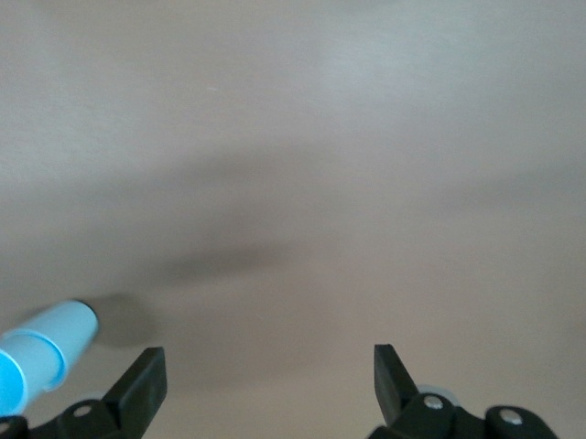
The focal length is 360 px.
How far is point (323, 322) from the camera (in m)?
0.450
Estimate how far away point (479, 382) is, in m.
0.472
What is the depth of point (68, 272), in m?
0.437
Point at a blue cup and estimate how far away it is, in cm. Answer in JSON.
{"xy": [41, 358], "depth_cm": 35.5}
